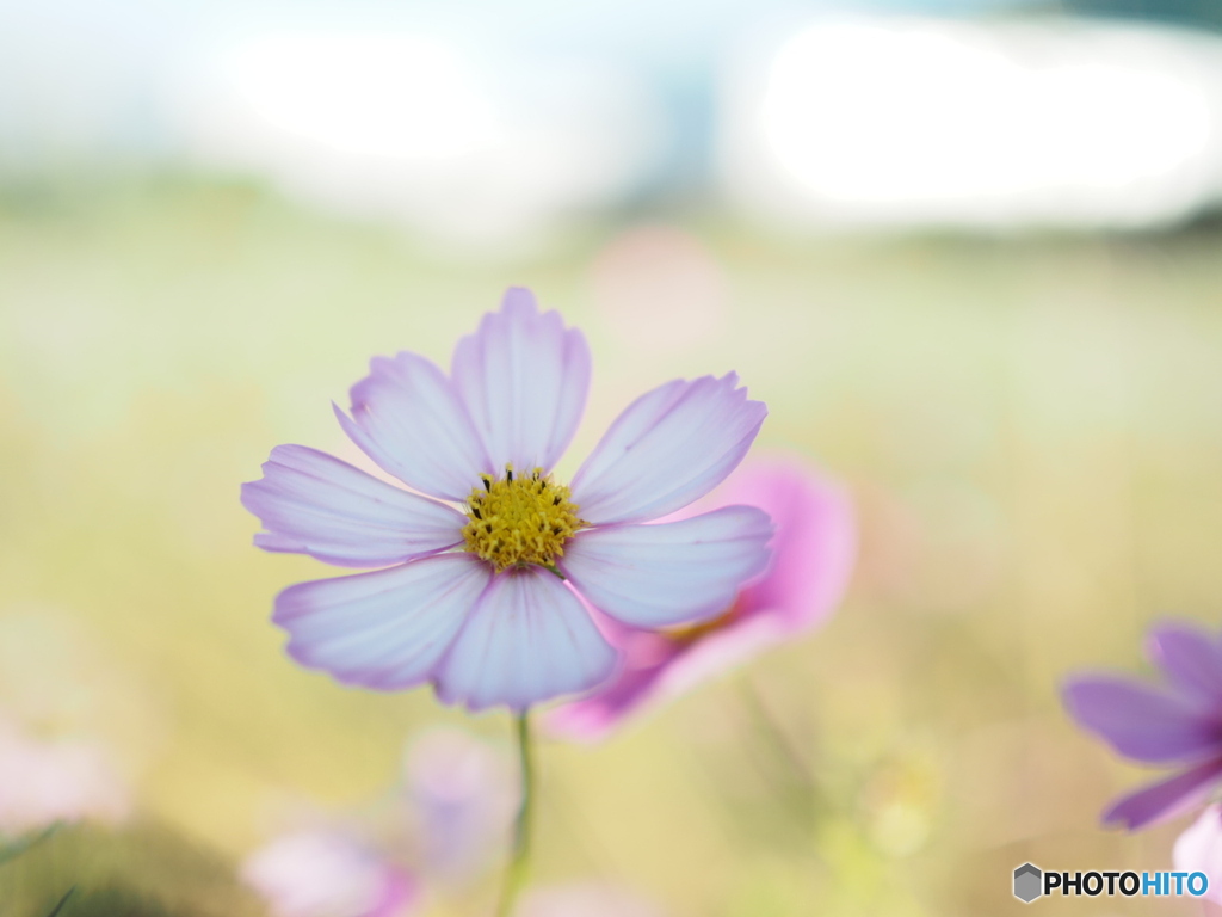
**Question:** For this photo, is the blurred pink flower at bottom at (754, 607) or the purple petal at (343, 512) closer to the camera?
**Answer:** The purple petal

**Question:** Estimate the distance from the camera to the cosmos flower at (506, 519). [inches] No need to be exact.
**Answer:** ~7 inches

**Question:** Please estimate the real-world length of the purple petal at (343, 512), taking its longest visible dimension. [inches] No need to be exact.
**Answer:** ~1 inch

